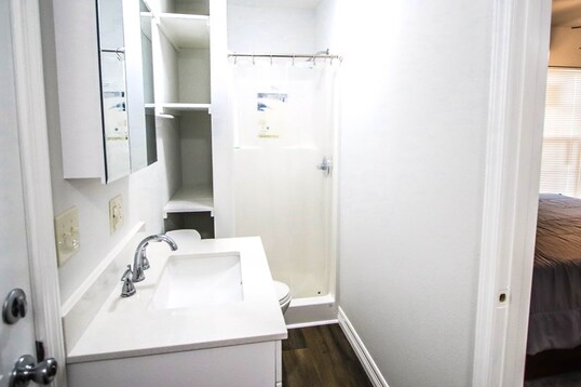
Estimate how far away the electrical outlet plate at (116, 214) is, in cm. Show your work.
Endpoints: (115, 196), (116, 231)
True span ≈ 12.8 cm
Span in pixels = √((116 - 115)² + (231 - 196)²) = 35 px
Focal length ≈ 320 px
Distance = focal length × true span / span in pixels = 320 × 12.8 / 35 = 117.0 cm
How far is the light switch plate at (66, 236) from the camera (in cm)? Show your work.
Endpoints: (76, 207), (59, 267)
True span ≈ 16.4 cm
Span in pixels = √((76 - 59)² + (267 - 207)²) = 62 px
Distance = focal length × true span / span in pixels = 320 × 16.4 / 62 = 84.6 cm
